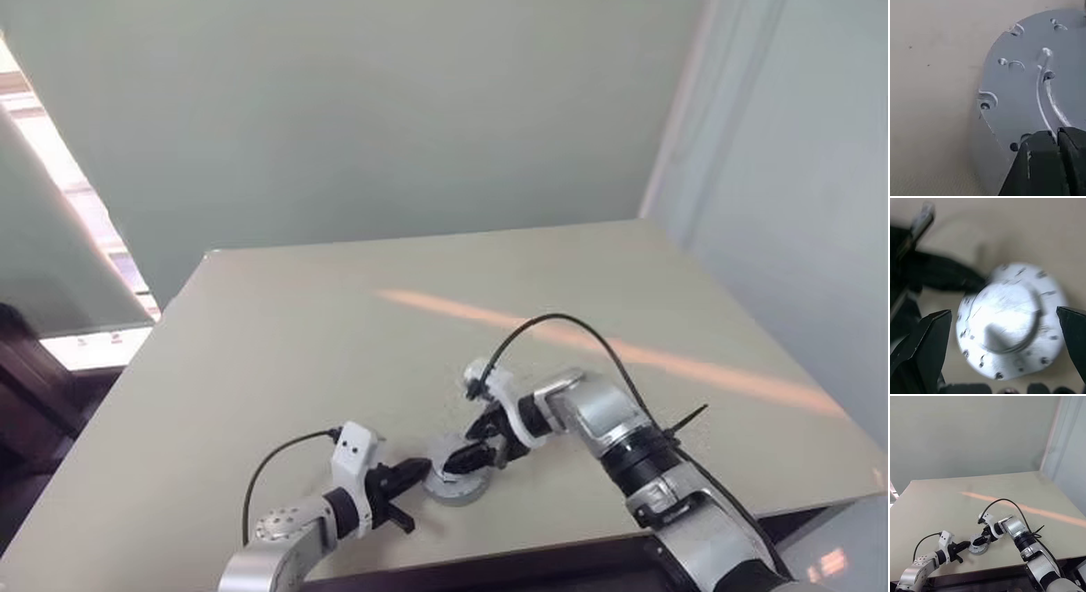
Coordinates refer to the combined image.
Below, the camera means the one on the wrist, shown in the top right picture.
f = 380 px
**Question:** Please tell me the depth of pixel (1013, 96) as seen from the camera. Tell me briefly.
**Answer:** It's about 12.7cm away.

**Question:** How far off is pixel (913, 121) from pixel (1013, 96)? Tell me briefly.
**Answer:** approx 4.0cm

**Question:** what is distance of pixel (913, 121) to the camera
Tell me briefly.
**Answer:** That's 14.3cm.

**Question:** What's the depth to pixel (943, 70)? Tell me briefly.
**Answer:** Maybe 16.0cm.

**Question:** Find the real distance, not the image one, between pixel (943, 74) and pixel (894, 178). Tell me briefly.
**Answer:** That's roughly 4.8cm.

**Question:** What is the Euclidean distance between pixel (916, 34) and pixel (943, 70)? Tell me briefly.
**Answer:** Looks like 2.1cm.

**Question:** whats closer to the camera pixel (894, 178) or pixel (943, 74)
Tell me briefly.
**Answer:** Pixel (894, 178), I think.

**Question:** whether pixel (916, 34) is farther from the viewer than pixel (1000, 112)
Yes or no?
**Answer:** Yes.

